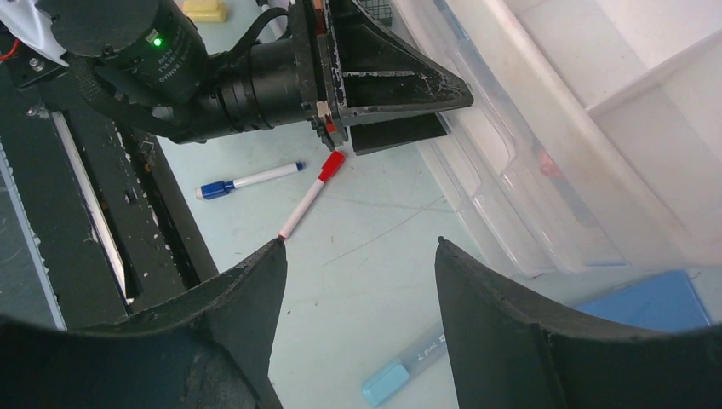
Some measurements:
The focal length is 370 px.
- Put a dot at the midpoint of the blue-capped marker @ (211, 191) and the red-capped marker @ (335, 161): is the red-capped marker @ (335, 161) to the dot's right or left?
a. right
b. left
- a
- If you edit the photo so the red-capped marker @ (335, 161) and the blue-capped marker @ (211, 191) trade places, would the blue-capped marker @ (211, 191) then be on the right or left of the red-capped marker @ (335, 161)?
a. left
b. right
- b
